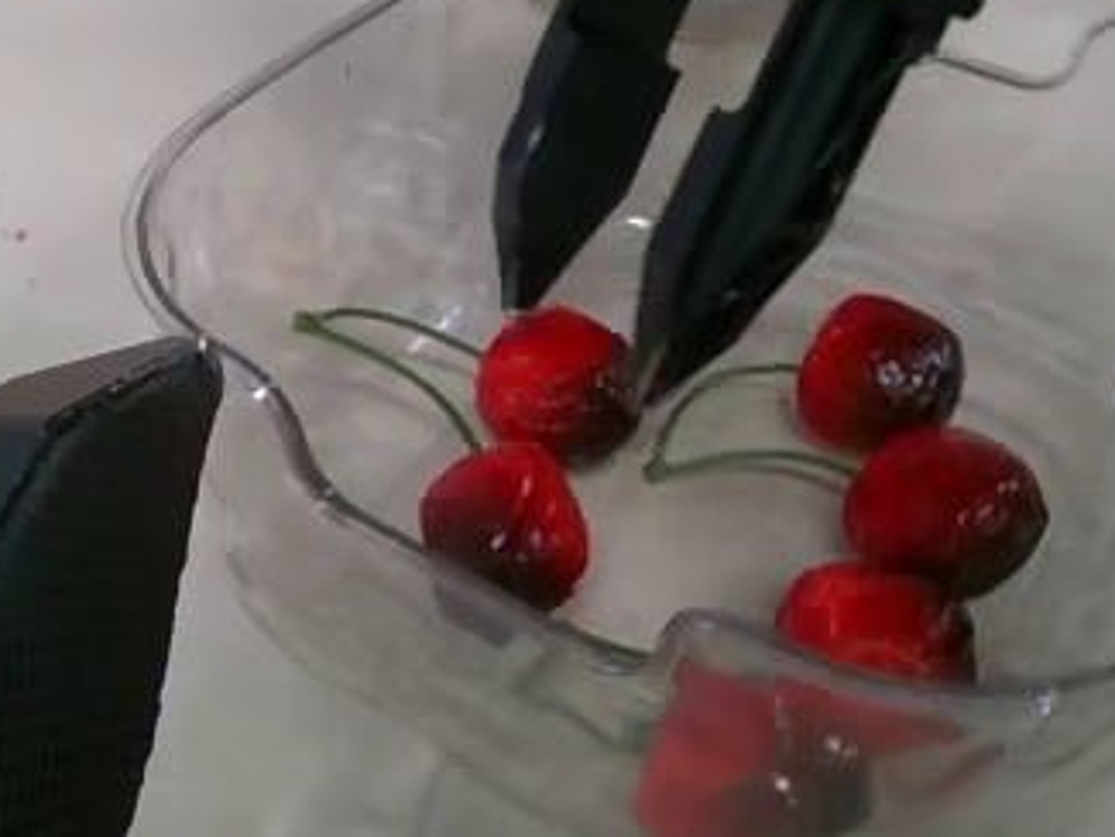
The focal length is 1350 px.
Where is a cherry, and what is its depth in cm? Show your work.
Location: (879, 372)
Endpoints: (810, 346), (948, 415)
Apparent size = √((948 - 810)² + (415 - 346)²) = 154 px
Real size ≈ 2.8 cm
Distance = focal length × real size / apparent size = 1350 × 2.8 / 154 = 24.5 cm
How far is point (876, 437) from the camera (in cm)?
25.1
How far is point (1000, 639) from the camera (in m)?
0.225
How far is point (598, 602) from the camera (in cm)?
22.6
